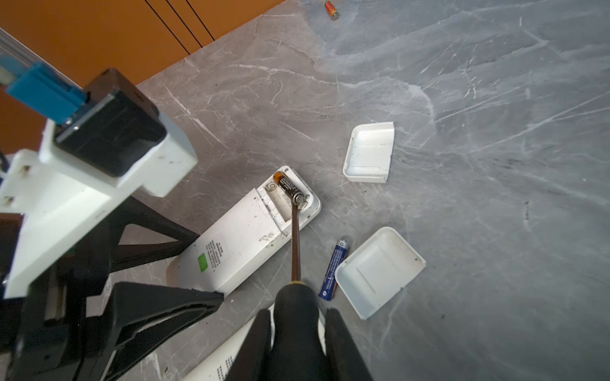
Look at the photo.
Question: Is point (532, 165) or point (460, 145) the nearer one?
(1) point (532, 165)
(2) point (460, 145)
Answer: 1

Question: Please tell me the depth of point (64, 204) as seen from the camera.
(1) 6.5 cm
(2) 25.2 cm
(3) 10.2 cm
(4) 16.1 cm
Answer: 3

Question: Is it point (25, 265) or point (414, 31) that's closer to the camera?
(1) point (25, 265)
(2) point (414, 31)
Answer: 1

